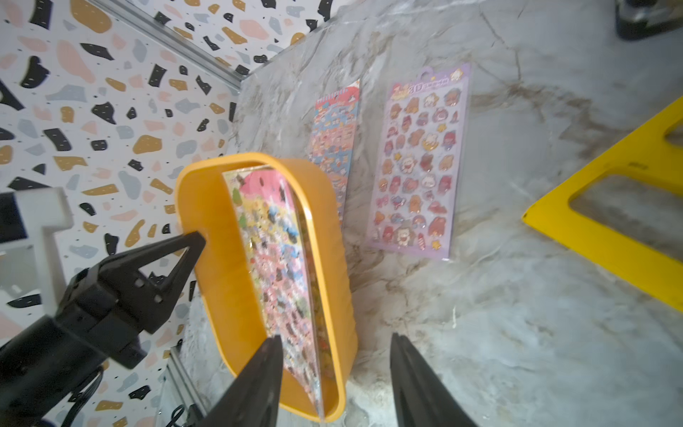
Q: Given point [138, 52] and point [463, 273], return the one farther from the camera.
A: Probably point [138, 52].
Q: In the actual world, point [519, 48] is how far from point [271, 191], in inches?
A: Around 9.9 inches.
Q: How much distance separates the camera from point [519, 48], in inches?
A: 8.5 inches.
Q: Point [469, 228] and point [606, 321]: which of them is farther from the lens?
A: Point [469, 228], I'd say.
